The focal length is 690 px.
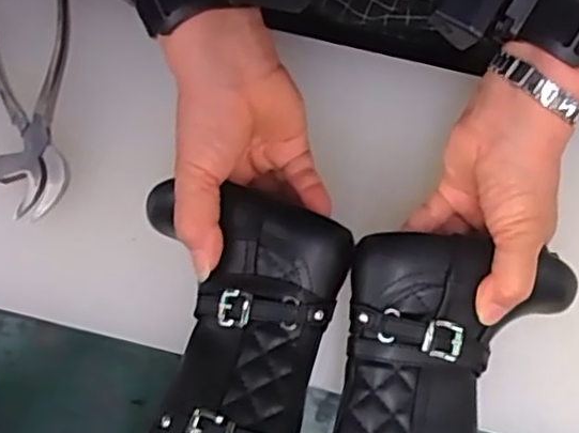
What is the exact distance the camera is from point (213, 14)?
361 millimetres

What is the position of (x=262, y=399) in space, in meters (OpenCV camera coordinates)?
(-0.012, 0.092, 0.356)

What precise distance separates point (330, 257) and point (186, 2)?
15.7 cm

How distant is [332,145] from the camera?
49.8cm

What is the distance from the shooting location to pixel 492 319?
1.197ft

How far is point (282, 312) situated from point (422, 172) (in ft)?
0.612

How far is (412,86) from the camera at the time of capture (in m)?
0.502

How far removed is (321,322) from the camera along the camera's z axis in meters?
0.374

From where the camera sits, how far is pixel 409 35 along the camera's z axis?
579mm

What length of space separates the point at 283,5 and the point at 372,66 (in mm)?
159

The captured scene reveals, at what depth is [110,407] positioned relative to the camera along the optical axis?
0.526m

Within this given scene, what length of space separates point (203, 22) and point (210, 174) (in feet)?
0.264

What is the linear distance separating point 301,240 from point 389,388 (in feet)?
0.303

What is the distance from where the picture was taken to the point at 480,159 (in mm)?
362

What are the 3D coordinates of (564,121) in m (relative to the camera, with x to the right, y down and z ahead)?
(0.142, -0.049, 0.343)

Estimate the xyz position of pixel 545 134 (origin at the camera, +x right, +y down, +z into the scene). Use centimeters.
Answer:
(13.3, -4.3, 34.4)

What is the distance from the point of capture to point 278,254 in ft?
1.256
